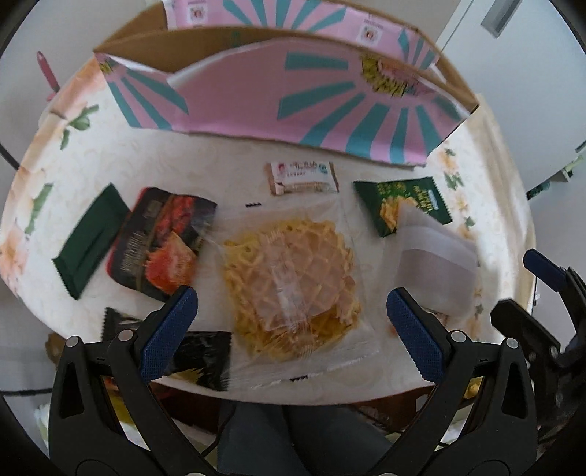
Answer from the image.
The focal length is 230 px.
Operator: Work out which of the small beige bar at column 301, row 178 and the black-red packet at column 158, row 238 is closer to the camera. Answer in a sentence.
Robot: The closer one is the black-red packet.
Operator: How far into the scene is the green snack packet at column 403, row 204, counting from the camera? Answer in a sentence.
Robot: It's about 176 mm away.
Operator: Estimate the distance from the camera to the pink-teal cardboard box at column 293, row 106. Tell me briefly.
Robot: 157 mm.
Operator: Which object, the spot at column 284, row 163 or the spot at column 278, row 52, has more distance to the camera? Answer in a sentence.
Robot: The spot at column 284, row 163 lies farther out.
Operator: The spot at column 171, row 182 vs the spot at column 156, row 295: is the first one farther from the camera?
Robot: yes
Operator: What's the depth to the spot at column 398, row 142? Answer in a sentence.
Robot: The spot at column 398, row 142 sits about 181 mm away.
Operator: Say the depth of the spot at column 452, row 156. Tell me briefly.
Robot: 229 mm.
